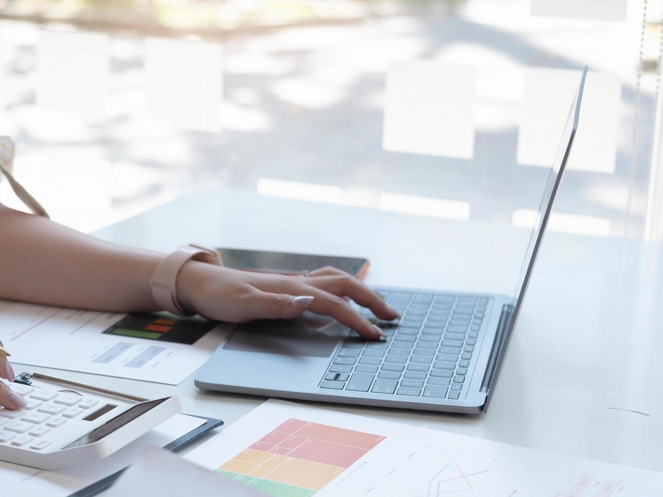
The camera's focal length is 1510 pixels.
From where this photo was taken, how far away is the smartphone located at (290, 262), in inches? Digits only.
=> 56.4
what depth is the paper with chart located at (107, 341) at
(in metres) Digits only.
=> 1.222
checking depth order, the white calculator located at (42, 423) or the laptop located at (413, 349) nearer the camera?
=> white calculator
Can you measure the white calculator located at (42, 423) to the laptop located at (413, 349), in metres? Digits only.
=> 0.332
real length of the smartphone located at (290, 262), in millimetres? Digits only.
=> 142
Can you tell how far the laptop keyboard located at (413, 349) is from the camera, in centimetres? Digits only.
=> 117.8
